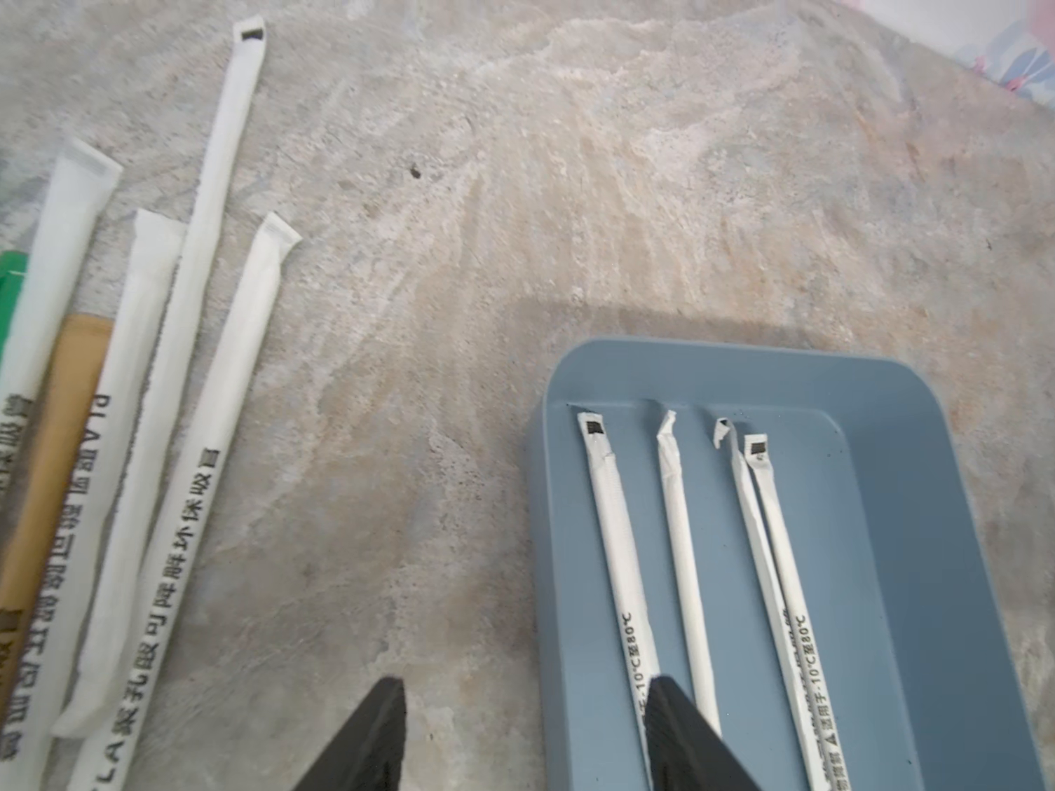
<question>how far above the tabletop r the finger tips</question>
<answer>69mm</answer>
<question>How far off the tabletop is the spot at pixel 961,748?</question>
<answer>19mm</answer>
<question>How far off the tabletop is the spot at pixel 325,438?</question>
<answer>0mm</answer>
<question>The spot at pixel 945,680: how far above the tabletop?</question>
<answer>20mm</answer>
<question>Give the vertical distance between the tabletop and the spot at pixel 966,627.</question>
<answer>30mm</answer>
